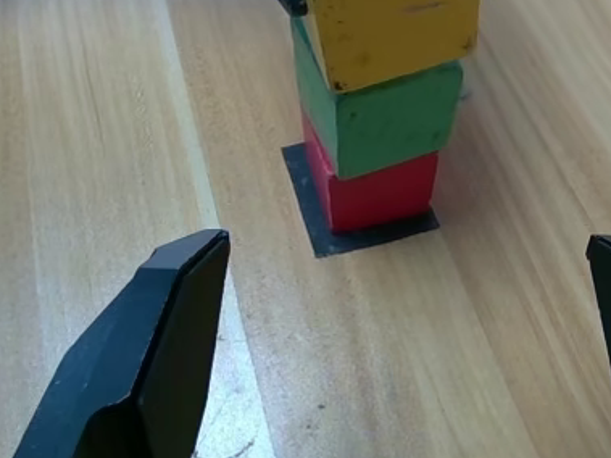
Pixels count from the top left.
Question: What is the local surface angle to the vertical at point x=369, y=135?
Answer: 1°.

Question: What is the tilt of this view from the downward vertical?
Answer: 30°.

